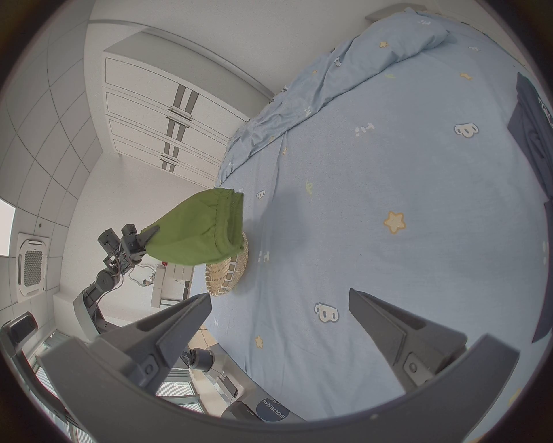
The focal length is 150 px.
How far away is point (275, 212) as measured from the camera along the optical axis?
0.459m

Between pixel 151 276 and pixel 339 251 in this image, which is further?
pixel 151 276

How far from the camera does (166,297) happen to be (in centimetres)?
251.7

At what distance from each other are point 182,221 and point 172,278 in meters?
3.309

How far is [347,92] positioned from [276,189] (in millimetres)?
414

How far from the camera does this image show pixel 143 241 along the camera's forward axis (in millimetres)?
285

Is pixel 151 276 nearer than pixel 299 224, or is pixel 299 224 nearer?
pixel 299 224

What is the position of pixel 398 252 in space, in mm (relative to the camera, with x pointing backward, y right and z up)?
(-189, 189, -45)

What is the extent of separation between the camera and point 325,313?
0.810 feet

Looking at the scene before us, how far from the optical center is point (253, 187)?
64.2 cm

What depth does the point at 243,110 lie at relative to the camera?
1.048 metres

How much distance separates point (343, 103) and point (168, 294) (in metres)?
3.814

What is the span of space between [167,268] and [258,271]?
3147 millimetres

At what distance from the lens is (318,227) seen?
32.3cm

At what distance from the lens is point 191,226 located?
0.315 m

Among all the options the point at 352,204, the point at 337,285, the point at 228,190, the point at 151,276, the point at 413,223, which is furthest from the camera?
the point at 151,276

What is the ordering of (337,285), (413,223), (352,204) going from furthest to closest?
(352,204) → (337,285) → (413,223)

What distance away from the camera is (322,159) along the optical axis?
0.376 m

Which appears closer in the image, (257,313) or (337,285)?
(337,285)

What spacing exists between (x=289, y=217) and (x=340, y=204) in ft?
0.482

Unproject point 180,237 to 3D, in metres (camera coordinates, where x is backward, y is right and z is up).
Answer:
(-0.299, -0.213, -0.034)

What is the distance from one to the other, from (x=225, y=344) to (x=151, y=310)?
10.334ft

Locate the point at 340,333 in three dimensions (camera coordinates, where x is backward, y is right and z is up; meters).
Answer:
(-0.211, 0.112, -0.192)
